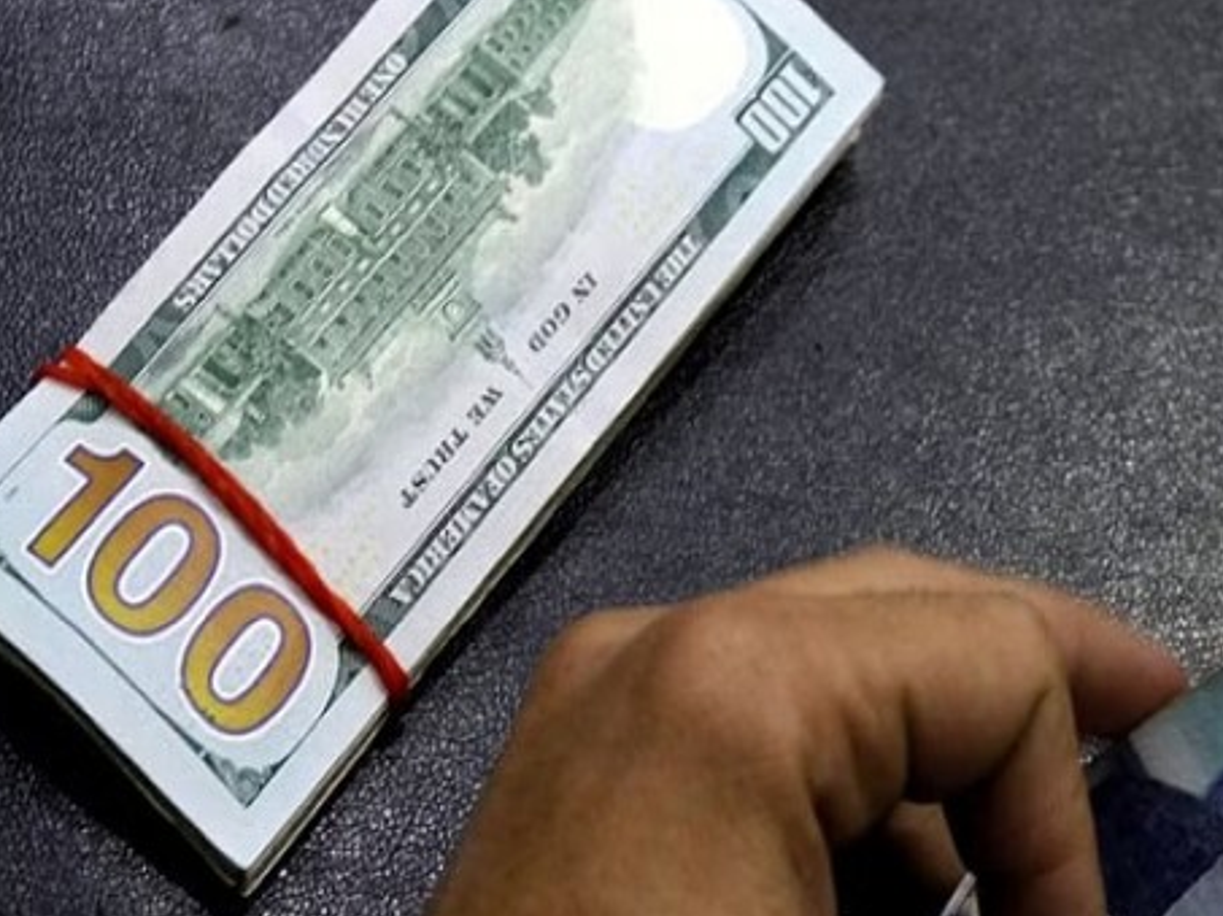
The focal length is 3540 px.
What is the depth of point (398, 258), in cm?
50.6
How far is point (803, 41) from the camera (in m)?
0.515
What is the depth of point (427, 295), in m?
0.505
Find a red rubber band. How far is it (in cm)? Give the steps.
Position in the image: (233, 503)
Edges: (68, 349), (406, 676)
Span in the image = √((406 − 68)² + (676 − 349)²) = 470 px
Actual span ≈ 6.6 cm
Depth = focal length × actual span / span in the image = 3540 × 6.6 / 470 = 49.7 cm
